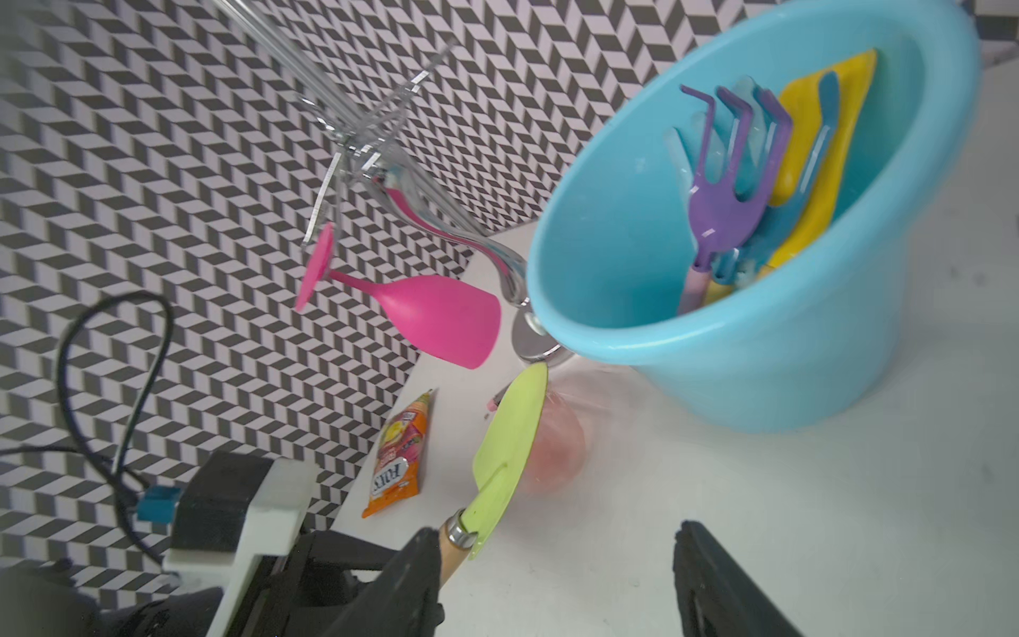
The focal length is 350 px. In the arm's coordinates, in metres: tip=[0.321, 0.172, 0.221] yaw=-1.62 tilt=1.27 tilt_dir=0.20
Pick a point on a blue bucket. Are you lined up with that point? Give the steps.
Blue bucket: pixel (776, 356)
Spot straight below the gripper: (759, 611)
Error right in the image ≈ 0.067 m
Error up in the image ≈ 0.077 m
Image right, in the arm's axes = (cos(yaw), sin(yaw)) = (cos(-1.62), sin(-1.62)) = (-0.049, -0.999)
Image up, in the arm's axes = (-sin(yaw), cos(yaw)) = (0.999, -0.049)
Move = error right * image right + error up * image up = 0.067 * (-0.049, -0.999) + 0.077 * (0.999, -0.049) = (0.074, -0.071) m
Target = tip + move = (0.321, 0.172) + (0.074, -0.071) = (0.395, 0.101) m
Length of the move = sqrt(0.074^2 + (-0.071)^2) = 0.103 m
Lined up (within 0.02 m)? 0.103 >= 0.02, so no
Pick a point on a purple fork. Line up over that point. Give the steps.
Purple fork: pixel (723, 217)
Spot straight below the gripper: (759, 611)
Error right in the image ≈ 0.077 m (measured parallel to the ground, though from here the point appears left of the landing spot)
Error up in the image ≈ 0.183 m
Image right, in the arm's axes = (cos(yaw), sin(yaw)) = (cos(-1.62), sin(-1.62)) = (-0.049, -0.999)
Image up, in the arm's axes = (-sin(yaw), cos(yaw)) = (0.999, -0.049)
Move = error right * image right + error up * image up = 0.077 * (-0.049, -0.999) + 0.183 * (0.999, -0.049) = (0.179, -0.086) m
Target = tip + move = (0.321, 0.172) + (0.179, -0.086) = (0.500, 0.086) m
Length of the move = sqrt(0.179^2 + (-0.086)^2) = 0.199 m
Already lined up (within 0.02 m)? 0.199 >= 0.02, so no
